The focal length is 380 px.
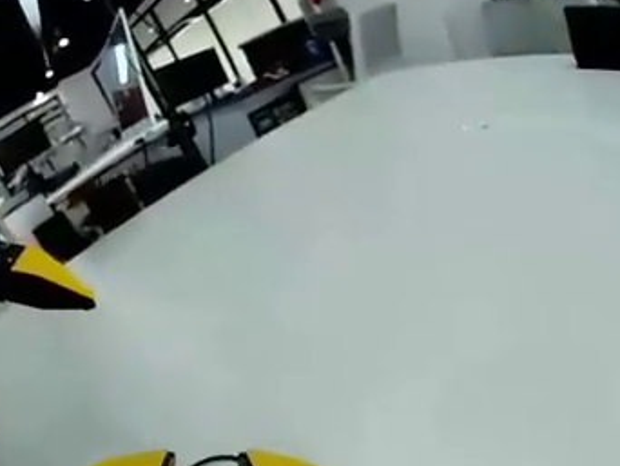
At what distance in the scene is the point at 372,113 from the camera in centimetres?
65.2

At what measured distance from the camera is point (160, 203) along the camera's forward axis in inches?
24.25

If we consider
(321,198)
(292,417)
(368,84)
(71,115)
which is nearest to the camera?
(292,417)

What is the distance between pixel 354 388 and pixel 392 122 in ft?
1.542

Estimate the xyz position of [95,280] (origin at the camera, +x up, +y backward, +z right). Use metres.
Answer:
(-0.057, -0.413, -0.261)

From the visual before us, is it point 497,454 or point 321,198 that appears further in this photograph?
point 321,198

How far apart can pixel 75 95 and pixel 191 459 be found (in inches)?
189.84

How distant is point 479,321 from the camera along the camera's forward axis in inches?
7.41

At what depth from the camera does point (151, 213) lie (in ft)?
1.918

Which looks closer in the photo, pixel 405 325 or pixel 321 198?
pixel 405 325

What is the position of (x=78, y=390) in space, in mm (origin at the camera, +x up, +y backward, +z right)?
(-117, -225, -164)

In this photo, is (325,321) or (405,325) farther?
(325,321)

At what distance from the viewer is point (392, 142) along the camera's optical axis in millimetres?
485

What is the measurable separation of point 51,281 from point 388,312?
18.4 cm

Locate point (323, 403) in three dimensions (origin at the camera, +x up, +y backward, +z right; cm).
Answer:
(-8.1, -17.4, 1.0)

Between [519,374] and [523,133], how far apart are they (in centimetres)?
33.1

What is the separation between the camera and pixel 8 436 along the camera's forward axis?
18.9 centimetres

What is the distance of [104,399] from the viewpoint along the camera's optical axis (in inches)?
8.30

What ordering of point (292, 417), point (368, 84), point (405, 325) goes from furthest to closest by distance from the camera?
1. point (368, 84)
2. point (405, 325)
3. point (292, 417)

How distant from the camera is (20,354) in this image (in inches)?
11.78

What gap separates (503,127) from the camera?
418mm

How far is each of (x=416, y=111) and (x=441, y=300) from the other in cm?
44.6

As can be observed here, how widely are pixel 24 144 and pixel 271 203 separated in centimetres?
326.8
